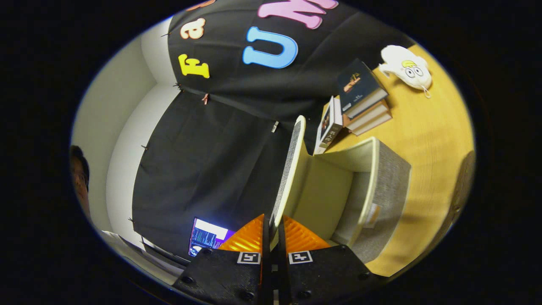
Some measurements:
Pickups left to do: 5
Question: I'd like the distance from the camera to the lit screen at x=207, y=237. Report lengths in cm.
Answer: 75.0 cm

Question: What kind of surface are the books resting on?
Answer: They are on a light, wood-coloured tabletop.

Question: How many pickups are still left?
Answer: 5 pickups

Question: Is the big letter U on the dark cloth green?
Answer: No, it's blue.

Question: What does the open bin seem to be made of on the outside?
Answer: Grey woven fabric

